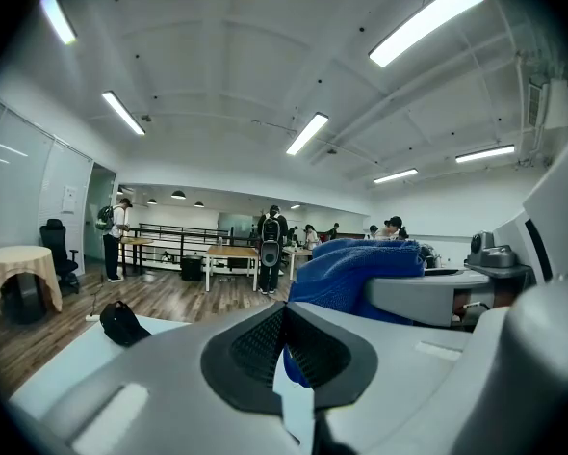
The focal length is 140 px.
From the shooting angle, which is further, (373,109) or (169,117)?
(169,117)

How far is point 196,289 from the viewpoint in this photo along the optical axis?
90.48 inches

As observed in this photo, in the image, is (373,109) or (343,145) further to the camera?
(343,145)

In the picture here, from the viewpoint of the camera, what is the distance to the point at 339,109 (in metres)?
2.201

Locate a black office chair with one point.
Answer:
[57,256]

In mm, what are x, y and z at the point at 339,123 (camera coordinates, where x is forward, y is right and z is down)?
(2555, 1142, -2153)

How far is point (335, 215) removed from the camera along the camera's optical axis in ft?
18.223

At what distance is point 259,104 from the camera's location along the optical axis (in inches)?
91.79

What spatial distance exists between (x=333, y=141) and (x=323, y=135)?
0.856 ft

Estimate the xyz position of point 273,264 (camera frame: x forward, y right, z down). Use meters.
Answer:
(2.664, -0.190, 0.695)

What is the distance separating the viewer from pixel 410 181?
358.2 centimetres

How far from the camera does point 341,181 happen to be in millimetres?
4586

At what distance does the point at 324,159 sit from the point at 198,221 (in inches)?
195.59

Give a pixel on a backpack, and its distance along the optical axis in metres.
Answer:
[270,248], 2.653 metres

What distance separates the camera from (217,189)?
3368 mm

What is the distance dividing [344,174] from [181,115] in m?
4.918

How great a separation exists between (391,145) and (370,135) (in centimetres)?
61.7

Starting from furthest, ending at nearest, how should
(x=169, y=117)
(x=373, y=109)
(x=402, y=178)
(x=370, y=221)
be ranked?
(x=370, y=221)
(x=402, y=178)
(x=169, y=117)
(x=373, y=109)

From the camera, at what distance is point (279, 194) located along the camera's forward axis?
3.900 m
